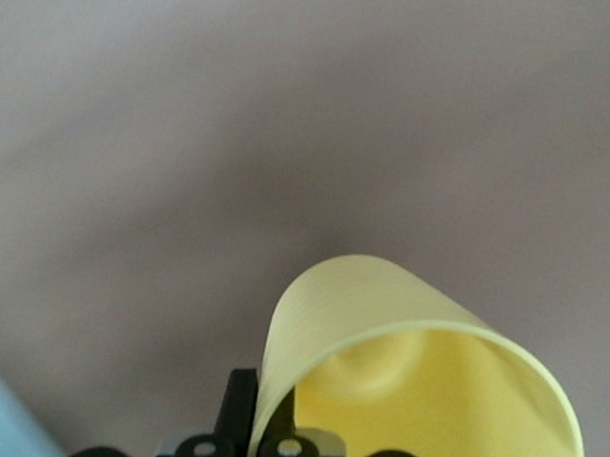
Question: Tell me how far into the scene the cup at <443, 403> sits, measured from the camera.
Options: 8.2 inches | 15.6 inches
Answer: 8.2 inches

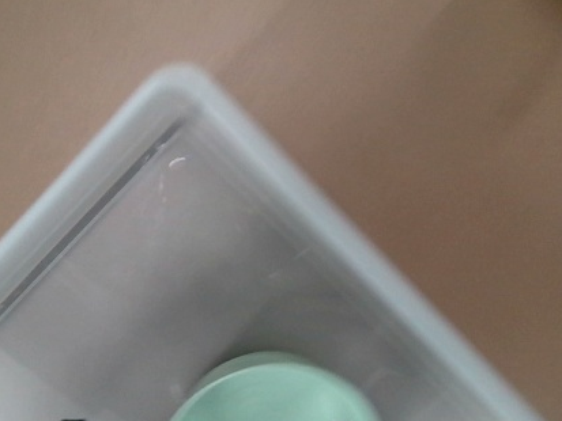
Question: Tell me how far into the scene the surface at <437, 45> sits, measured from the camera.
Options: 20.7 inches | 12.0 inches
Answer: 12.0 inches

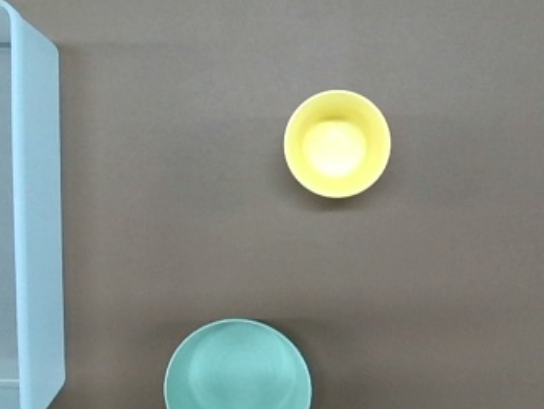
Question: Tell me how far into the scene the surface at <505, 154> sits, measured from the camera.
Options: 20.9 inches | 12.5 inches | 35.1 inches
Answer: 20.9 inches

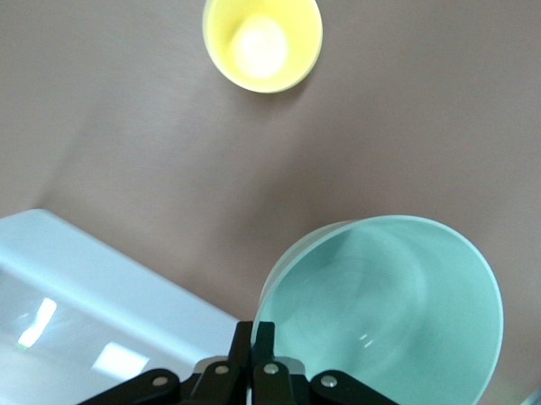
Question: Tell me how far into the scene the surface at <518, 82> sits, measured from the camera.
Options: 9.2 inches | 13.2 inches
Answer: 13.2 inches

